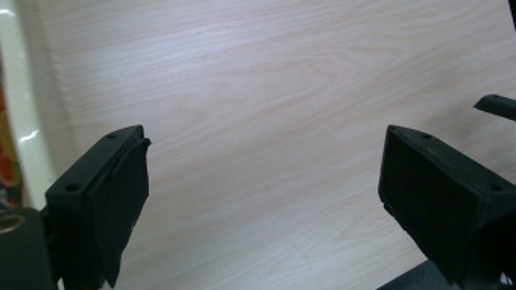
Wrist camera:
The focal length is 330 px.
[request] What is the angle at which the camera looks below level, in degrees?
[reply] Approximately 68 degrees.
